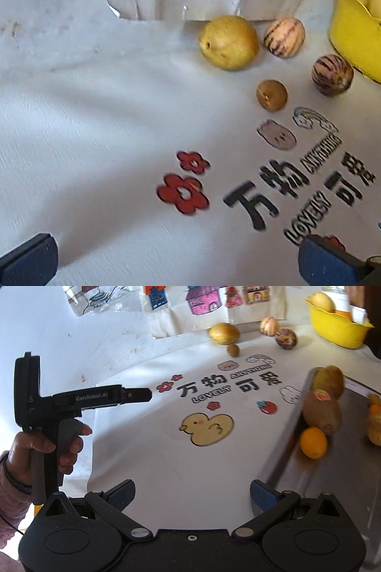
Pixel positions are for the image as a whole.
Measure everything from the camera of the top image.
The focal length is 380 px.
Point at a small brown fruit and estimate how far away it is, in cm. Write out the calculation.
Position in the image: (272, 94)
Edge pixels: (272, 79), (272, 112)
Apparent size = 112 − 79 = 33 px
Real size ≈ 2.9 cm
Depth = focal length × real size ÷ apparent size = 380 × 2.9 ÷ 33 = 33.4 cm
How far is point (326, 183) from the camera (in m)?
0.28
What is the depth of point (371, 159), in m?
0.34
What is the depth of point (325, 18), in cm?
60.0
